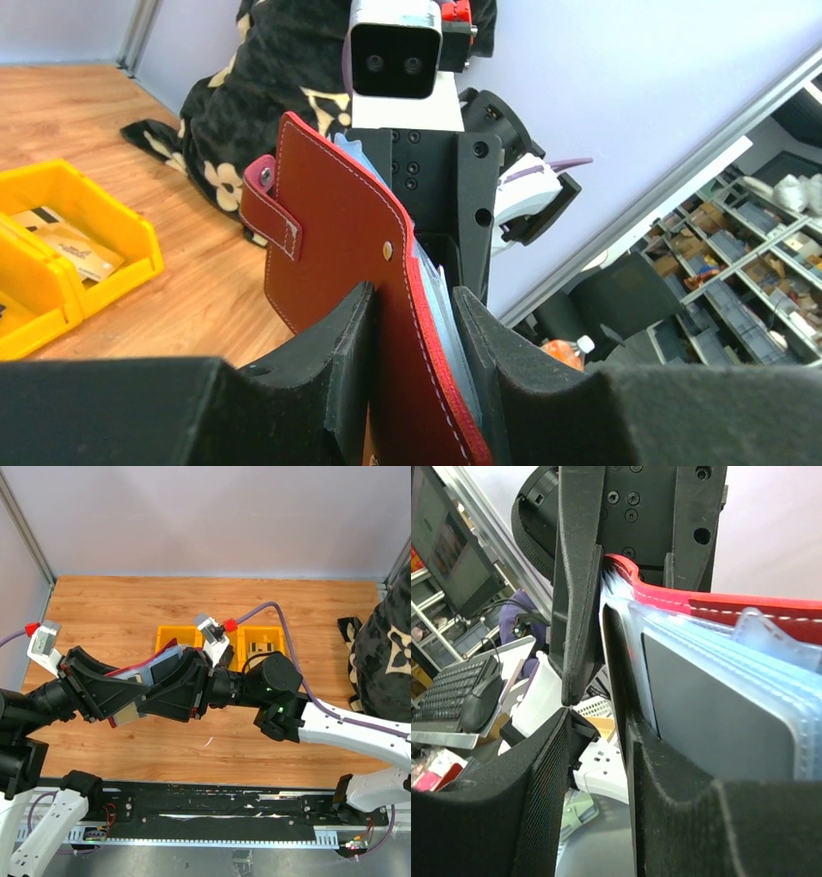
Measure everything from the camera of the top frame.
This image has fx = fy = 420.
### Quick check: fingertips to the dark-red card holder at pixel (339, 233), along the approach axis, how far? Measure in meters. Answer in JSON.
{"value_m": 0.018}

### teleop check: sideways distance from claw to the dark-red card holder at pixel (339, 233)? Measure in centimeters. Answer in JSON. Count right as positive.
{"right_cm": -2.9}

